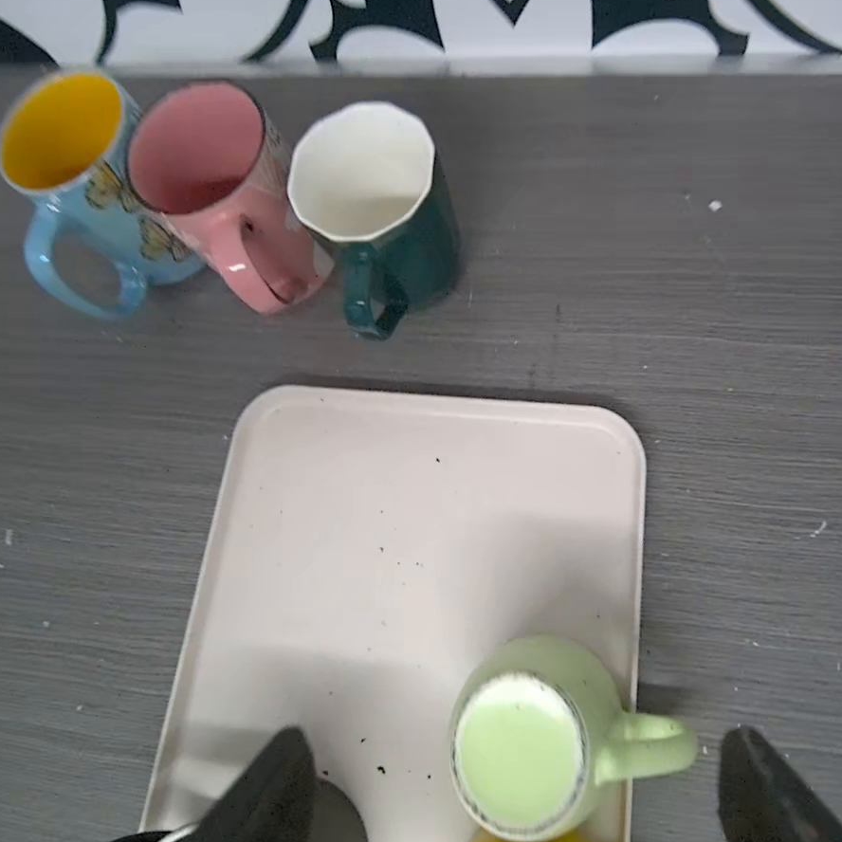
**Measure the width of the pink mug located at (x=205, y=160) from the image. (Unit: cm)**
Approximately 7.4 centimeters

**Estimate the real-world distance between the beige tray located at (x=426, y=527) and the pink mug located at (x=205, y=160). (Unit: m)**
Approximately 0.255 meters

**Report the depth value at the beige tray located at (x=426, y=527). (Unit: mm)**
Approximately 398 millimeters

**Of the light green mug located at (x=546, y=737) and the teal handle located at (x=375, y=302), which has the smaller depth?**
The light green mug

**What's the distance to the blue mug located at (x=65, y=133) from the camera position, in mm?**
Approximately 416 millimeters

